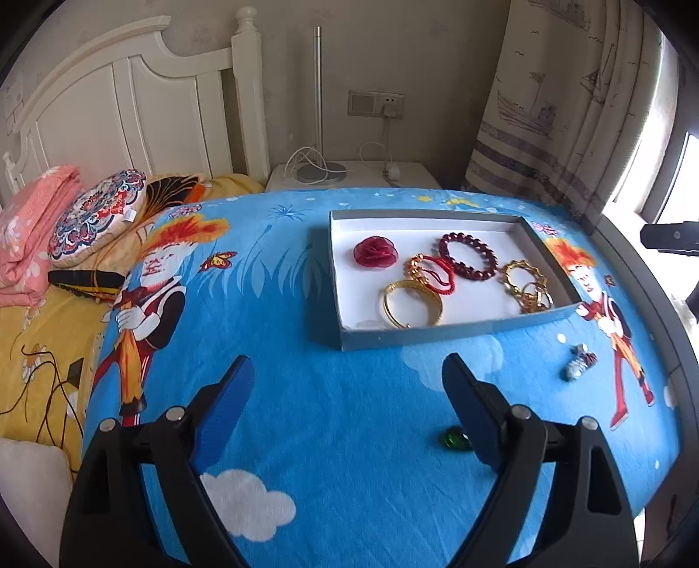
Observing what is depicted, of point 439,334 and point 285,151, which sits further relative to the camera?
point 285,151

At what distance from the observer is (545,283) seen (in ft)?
0.916

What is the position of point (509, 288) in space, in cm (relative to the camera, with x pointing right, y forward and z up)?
(19.0, 27.8, 0.0)

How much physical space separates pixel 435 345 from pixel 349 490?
5.70 inches

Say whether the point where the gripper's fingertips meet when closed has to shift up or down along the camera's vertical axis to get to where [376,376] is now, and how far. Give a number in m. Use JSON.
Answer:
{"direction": "down", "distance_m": 0.038}

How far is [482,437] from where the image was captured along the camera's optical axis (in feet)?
0.227

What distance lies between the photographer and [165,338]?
0.733 feet

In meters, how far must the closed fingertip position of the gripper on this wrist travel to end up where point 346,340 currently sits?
0.082

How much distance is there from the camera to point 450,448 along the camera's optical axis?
0.171m

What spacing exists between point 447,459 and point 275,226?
312 millimetres

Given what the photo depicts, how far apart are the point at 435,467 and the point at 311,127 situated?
34.64 inches

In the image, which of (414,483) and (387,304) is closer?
(414,483)

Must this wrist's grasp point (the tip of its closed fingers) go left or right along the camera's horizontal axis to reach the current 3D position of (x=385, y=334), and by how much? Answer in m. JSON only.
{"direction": "right", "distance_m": 0.030}

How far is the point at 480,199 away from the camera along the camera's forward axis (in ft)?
1.372

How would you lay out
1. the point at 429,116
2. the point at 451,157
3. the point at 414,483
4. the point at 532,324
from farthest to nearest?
the point at 451,157
the point at 429,116
the point at 532,324
the point at 414,483

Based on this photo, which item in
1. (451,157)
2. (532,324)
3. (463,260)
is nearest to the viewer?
(532,324)

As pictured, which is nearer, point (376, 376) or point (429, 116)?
point (376, 376)

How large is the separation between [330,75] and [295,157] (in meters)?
0.296

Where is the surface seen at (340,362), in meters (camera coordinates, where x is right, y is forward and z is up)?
(-0.007, 0.220, -0.063)

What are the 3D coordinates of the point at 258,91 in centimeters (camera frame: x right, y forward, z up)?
(-25.5, 58.7, 55.6)

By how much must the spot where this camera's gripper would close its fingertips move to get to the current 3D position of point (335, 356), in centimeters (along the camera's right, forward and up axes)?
(-1.1, 9.3, -2.3)

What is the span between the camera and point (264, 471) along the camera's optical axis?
0.516 ft

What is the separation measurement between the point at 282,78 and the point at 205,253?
0.656 meters

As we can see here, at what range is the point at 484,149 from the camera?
583 millimetres

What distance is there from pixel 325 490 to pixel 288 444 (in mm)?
45

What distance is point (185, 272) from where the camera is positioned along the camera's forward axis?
275mm

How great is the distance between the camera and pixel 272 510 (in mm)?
137
